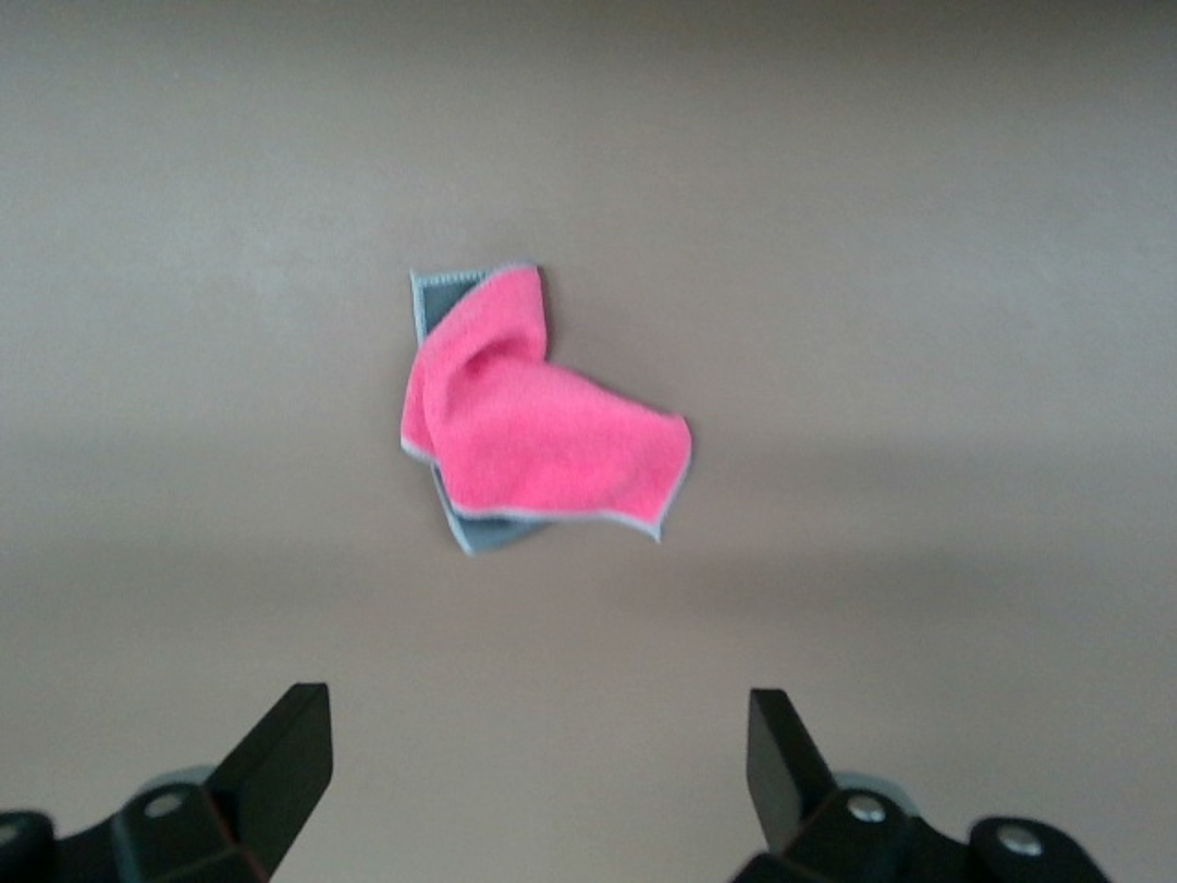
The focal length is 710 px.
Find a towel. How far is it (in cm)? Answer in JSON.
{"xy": [528, 446], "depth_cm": 42.9}
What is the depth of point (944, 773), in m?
0.486
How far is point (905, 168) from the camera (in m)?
0.430
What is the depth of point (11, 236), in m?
0.451
